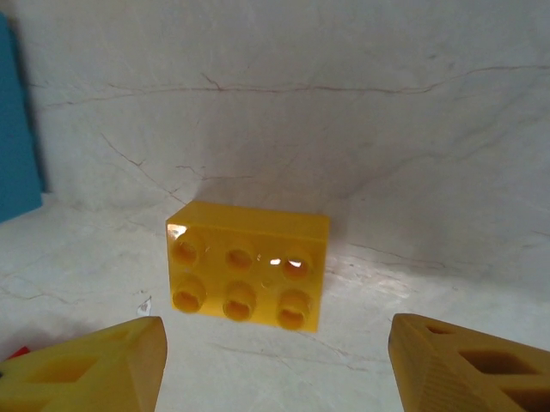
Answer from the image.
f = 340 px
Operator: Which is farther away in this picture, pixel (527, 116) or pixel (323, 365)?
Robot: Pixel (323, 365)
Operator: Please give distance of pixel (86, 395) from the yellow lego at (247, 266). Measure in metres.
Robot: Approximately 0.051 m
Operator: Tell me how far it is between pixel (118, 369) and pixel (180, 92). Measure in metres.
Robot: Approximately 0.078 m
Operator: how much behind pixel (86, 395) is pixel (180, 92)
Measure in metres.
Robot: Approximately 0.049 m
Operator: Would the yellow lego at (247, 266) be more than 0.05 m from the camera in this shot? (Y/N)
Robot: Y
